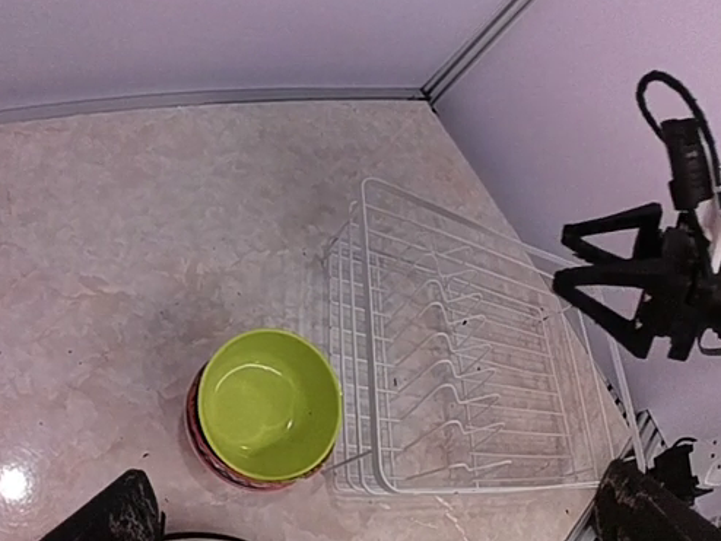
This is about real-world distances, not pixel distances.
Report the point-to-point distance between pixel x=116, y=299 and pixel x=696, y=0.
867 millimetres
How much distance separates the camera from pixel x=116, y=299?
425 millimetres
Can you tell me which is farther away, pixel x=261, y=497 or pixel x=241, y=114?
pixel x=241, y=114
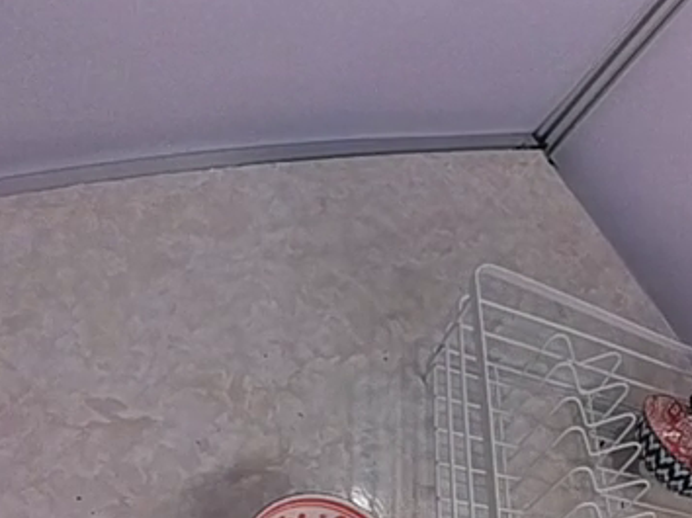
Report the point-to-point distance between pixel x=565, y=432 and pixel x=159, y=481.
375 millimetres
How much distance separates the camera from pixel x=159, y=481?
429 millimetres
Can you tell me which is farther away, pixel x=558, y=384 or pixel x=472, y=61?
pixel x=472, y=61
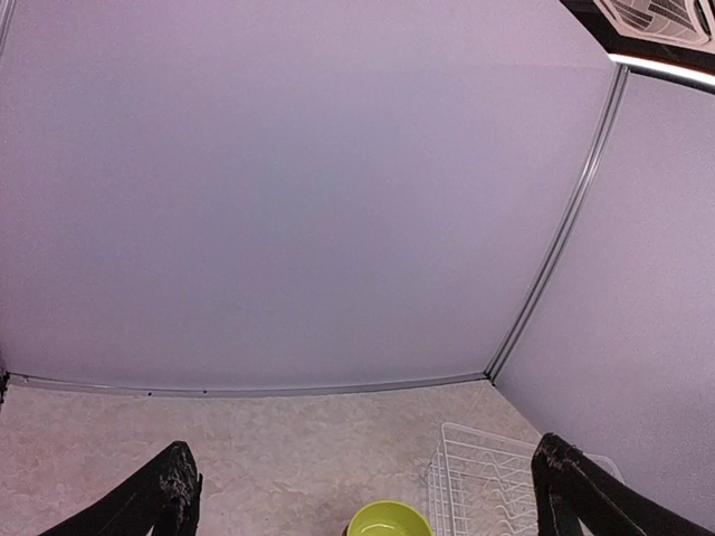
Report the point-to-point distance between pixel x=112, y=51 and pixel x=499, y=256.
849 millimetres
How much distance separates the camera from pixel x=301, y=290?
680 millimetres
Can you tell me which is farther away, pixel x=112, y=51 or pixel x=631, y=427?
pixel x=631, y=427
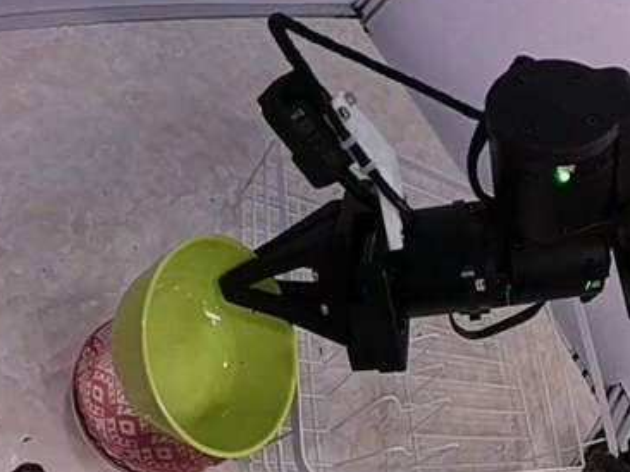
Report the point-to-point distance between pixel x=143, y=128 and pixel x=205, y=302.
277 millimetres
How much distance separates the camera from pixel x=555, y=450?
689 millimetres
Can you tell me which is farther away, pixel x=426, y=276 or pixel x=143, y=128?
pixel x=143, y=128
